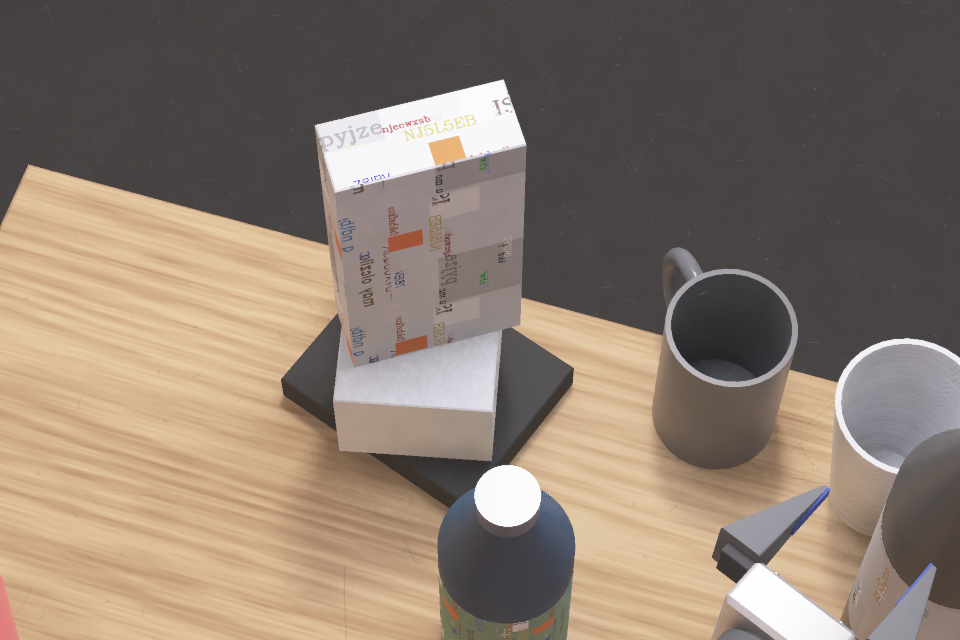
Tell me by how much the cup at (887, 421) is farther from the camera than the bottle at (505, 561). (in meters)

0.17

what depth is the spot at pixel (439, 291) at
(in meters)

1.17

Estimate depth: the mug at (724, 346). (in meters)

1.29

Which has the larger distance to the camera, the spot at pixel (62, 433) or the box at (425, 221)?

spot at pixel (62, 433)

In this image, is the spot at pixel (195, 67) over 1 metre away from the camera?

Yep.

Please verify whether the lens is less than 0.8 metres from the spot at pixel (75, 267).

Nope.

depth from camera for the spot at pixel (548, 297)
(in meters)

2.40

